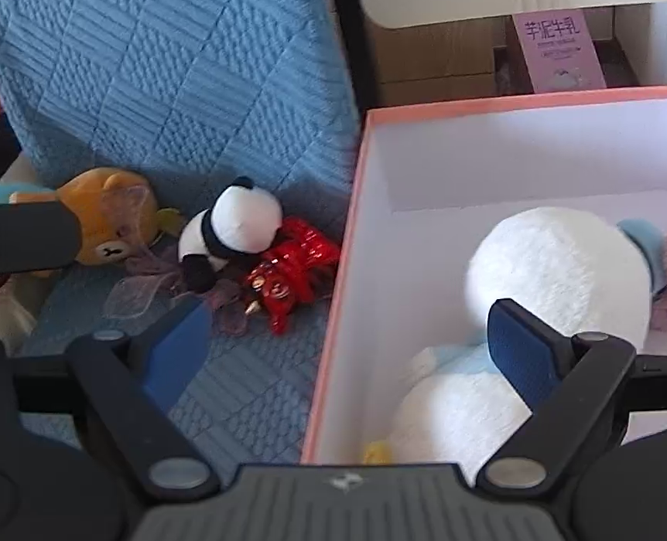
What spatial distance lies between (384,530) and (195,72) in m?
0.414

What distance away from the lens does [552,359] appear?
0.098 metres

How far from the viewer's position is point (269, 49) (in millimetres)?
376

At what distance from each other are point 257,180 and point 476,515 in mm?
442

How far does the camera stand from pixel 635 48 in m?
0.976

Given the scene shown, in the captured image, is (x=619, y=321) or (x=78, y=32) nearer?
(x=619, y=321)

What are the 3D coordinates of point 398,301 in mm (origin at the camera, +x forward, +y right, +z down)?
(447, 51, 25)

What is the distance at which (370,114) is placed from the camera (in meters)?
0.434

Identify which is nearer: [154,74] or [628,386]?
[628,386]

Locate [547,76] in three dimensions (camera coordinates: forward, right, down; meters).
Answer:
(0.970, 0.400, -0.353)

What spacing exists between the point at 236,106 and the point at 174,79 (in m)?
0.055

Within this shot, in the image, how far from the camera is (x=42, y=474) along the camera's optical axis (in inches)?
2.27

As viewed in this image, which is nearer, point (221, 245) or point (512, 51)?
point (221, 245)

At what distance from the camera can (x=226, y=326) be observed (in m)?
0.470

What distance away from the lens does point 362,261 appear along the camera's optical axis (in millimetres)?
380

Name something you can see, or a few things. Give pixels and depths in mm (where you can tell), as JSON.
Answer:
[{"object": "pink carton", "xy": [557, 52], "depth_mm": 982}, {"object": "pink box", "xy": [331, 351], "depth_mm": 307}, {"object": "panda plush", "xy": [228, 234], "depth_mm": 443}, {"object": "red toy", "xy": [289, 273], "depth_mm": 443}, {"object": "pale blue scarf", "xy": [466, 359], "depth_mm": 304}, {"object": "blue shirt", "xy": [8, 190]}]

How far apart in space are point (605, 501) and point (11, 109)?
22.32 inches

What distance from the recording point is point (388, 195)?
0.475 m
